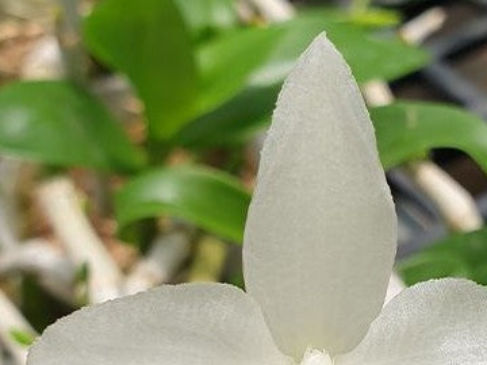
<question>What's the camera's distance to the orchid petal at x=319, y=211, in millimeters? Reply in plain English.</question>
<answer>From the lens, the orchid petal at x=319, y=211 is about 159 mm away.</answer>
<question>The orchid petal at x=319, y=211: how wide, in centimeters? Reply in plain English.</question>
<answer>The estimated width of the orchid petal at x=319, y=211 is 1.4 cm.</answer>
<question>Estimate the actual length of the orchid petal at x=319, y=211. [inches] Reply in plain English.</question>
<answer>Lengthwise, the orchid petal at x=319, y=211 comes in at around 1.2 in.</answer>
